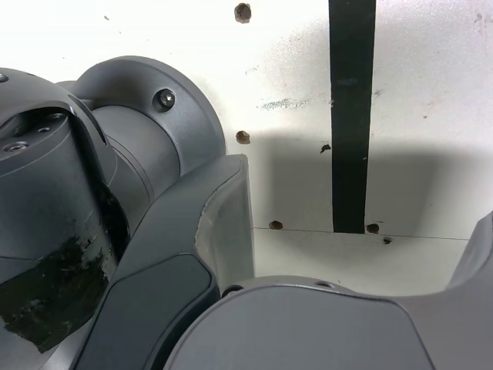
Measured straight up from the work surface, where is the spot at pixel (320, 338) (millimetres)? 133
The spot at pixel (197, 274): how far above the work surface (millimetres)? 122
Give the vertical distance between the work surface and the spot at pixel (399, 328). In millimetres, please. 129
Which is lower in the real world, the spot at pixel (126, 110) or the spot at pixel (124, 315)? spot at pixel (126, 110)
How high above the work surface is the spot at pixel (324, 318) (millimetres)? 130
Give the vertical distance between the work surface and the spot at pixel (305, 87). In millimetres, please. 0
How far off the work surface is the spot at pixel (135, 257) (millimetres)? 119
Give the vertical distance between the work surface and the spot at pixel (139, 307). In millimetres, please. 132
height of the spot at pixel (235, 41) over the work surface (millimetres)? 0
